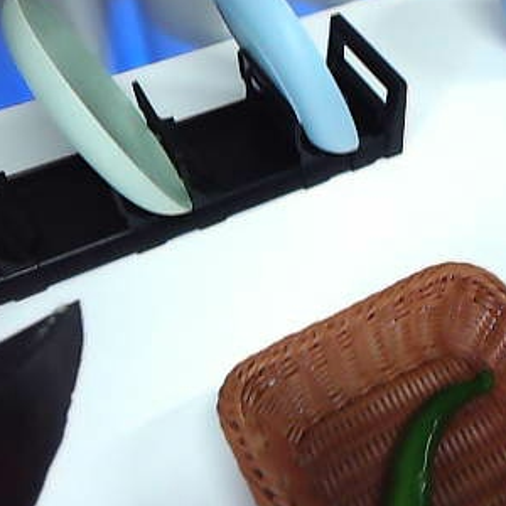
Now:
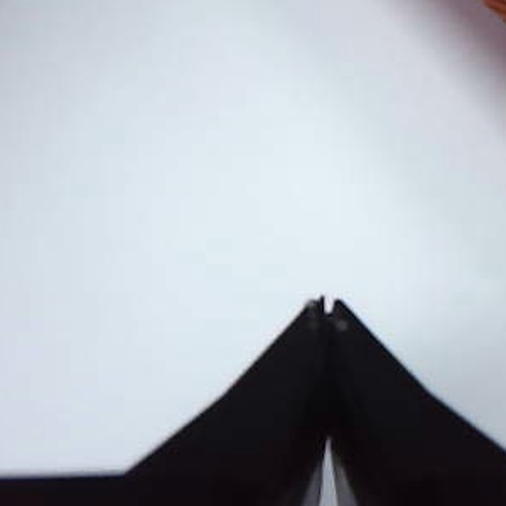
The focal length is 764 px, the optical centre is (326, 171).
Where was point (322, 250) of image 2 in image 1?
out of view
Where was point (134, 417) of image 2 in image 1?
out of view
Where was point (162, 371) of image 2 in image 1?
out of view
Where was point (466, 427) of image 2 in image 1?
on the gripper
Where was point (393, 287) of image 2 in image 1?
out of view
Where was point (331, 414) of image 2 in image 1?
on the gripper
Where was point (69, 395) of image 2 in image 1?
out of view
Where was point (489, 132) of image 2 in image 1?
out of view
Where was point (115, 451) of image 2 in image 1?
out of view
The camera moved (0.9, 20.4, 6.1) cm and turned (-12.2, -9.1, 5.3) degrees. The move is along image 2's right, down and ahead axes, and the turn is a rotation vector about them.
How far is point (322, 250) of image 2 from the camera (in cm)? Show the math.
Match in image 1: out of view, so can't triangulate
Depth by eye ≈ 33.8 cm
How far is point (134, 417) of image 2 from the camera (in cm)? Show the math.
Match in image 1: out of view, so can't triangulate
Depth by eye ≈ 31.2 cm
